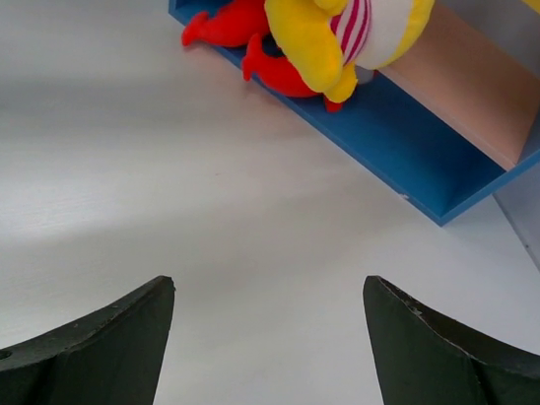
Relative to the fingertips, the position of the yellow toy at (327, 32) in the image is higher.
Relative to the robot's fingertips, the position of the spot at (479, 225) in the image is higher.
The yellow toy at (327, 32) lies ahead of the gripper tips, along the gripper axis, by 228 mm.
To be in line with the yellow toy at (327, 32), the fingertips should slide 43 mm right.
